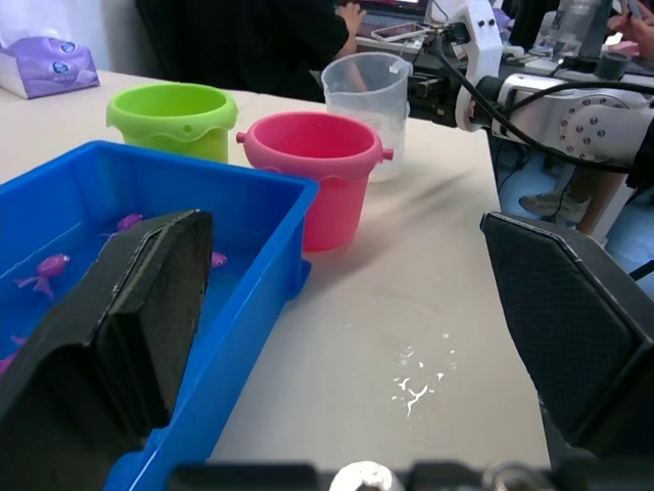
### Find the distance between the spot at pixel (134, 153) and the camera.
I'd say 30 cm.

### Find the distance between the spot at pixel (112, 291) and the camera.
I'd say 6 cm.

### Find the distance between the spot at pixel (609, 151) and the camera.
I'd say 30 cm.

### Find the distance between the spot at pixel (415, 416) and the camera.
I'd say 22 cm.

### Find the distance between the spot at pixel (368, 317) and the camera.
I'd say 29 cm.

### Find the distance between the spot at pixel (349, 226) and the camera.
I'd say 34 cm.

